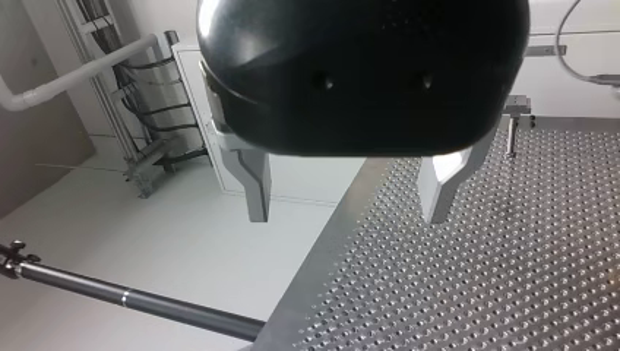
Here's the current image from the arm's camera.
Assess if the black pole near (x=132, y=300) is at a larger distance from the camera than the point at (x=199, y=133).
no
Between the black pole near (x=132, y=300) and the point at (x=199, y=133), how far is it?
approx. 167 cm
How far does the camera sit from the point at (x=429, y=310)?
approx. 54 cm
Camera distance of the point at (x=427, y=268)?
approx. 60 cm
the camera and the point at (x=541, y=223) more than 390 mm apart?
yes
